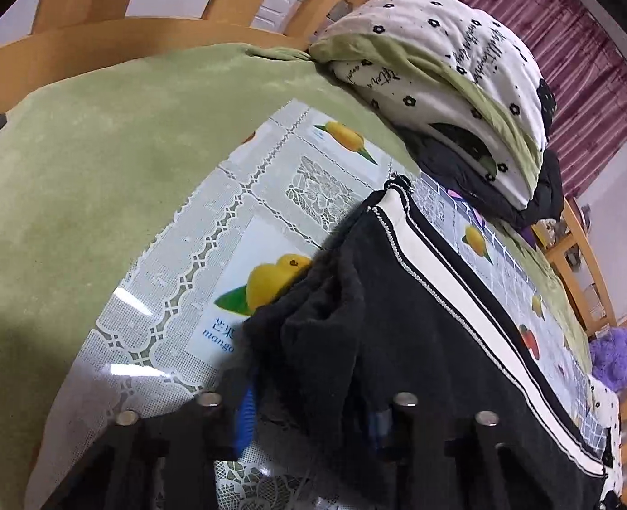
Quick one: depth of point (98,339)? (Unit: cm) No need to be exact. 8
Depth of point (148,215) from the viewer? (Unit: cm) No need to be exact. 12
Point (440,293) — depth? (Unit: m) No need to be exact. 0.20
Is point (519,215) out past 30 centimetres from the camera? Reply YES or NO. YES
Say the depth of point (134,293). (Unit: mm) 94
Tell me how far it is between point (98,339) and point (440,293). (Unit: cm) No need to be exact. 22
